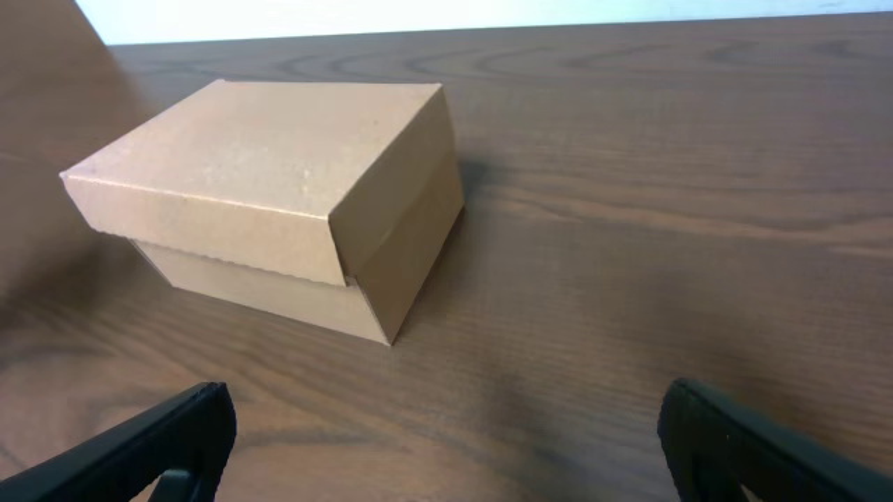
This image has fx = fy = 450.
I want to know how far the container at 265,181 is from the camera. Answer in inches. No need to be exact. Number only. 9
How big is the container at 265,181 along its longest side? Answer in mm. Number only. 223
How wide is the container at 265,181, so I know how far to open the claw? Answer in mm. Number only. 158
